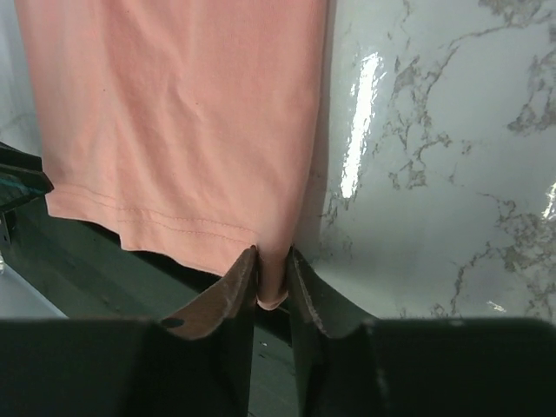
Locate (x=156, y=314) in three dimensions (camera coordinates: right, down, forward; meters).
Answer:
(-0.082, 0.072, 0.231)

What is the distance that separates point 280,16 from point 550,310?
13.0cm

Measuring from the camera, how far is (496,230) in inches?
4.12

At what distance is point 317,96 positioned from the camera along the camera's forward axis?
0.122 meters

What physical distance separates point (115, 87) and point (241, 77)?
0.077m

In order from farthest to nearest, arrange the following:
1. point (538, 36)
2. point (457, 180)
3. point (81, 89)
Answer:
1. point (81, 89)
2. point (457, 180)
3. point (538, 36)

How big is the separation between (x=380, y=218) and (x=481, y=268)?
3.6cm

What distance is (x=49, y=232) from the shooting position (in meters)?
0.294

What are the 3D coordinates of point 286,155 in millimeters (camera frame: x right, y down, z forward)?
(4, -20, 130)

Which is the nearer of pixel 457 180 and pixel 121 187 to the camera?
pixel 457 180

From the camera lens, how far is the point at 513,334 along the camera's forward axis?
0.033 m

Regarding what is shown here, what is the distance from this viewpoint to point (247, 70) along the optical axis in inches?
5.23

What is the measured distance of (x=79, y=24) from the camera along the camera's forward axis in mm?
184

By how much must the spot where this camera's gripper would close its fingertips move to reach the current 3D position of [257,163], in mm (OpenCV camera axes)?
(-6, -39, -10)

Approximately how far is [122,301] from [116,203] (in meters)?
0.092

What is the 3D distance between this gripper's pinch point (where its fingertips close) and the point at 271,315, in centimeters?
4.3

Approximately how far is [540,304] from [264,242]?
0.317ft

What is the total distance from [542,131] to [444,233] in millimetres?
40

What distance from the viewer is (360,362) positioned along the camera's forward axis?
0.033 meters

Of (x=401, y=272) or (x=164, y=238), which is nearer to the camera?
(x=401, y=272)

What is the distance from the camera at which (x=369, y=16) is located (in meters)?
0.107

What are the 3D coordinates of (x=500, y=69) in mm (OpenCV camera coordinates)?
(62, -39, 93)

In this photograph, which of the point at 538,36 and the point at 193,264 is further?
the point at 193,264

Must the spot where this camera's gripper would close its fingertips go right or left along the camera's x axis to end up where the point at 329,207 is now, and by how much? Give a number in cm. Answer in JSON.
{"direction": "right", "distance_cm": 2.3}

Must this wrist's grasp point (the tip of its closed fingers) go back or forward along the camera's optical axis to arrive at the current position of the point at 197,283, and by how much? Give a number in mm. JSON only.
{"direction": "forward", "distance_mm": 49}

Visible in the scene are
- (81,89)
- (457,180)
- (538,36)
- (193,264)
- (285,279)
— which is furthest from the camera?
(81,89)

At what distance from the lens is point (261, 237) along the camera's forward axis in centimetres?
14.5
